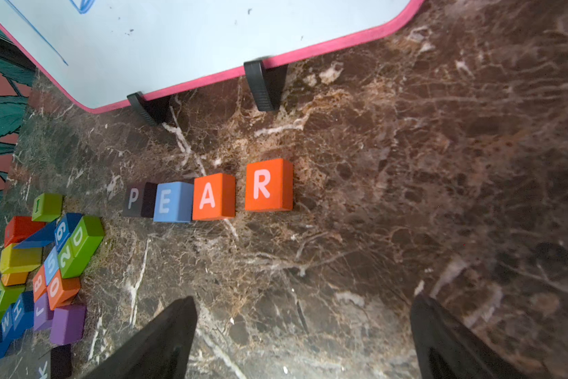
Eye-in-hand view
Give your best guess for how wide the purple block near x=67, y=328 is. Measure in cm. 3.1 cm
What is the true 3D distance from the purple block near x=67, y=328 to the cube near x=47, y=207, in cm? 16.0 cm
Depth to the purple block near x=67, y=328, please. Measure in cm. 22.6 cm
